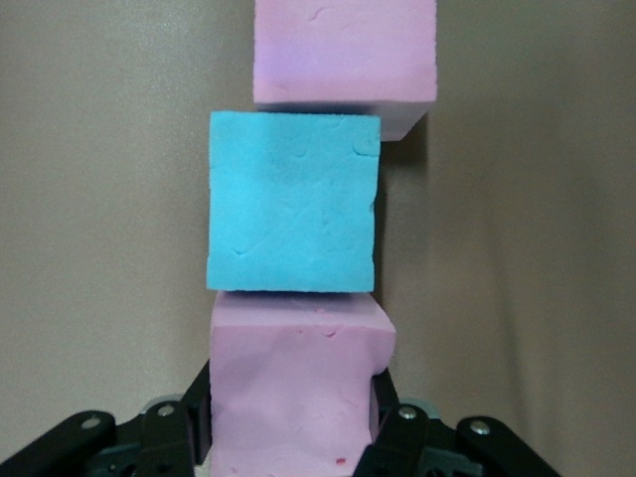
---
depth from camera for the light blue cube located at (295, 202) Approx. 5.2 inches
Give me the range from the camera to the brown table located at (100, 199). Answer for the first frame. Approx. 7.1 inches
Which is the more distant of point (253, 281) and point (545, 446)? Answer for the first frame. Point (545, 446)
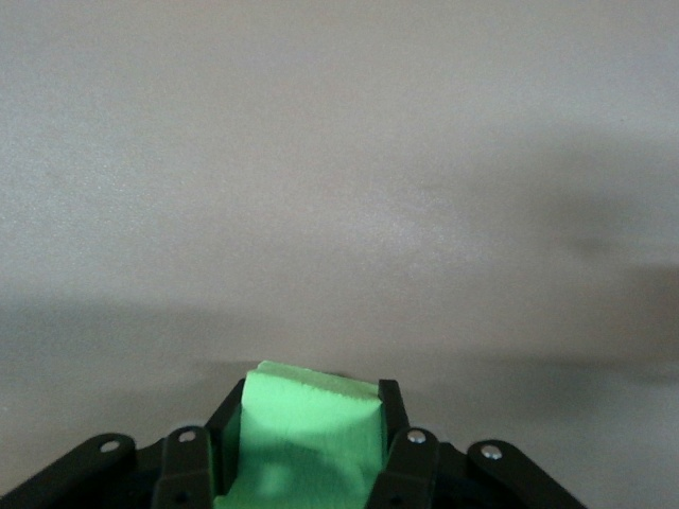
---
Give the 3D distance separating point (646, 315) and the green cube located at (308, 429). Approx. 7.4 inches
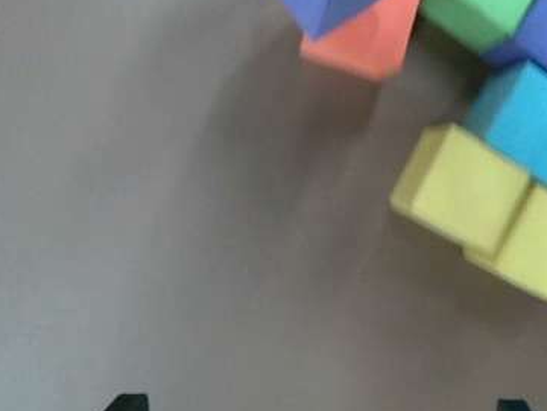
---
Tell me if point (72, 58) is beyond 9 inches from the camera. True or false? True
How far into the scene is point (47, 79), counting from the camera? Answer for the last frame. Approx. 15.9 inches
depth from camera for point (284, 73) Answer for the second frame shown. Approx. 7.6 inches
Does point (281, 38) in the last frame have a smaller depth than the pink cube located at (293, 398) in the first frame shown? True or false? False
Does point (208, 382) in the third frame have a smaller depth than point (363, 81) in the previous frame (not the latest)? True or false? False
